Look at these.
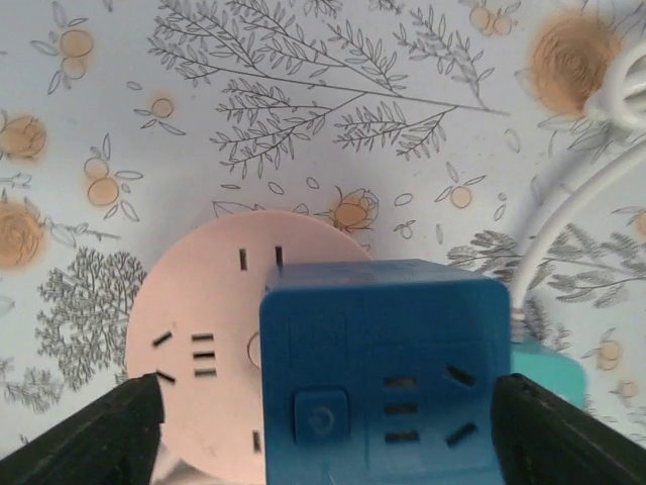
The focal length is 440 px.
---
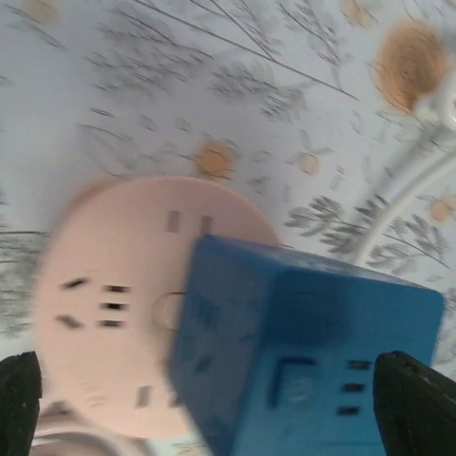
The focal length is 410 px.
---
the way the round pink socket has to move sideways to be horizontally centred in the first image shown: right.
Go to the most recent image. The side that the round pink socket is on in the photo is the left.
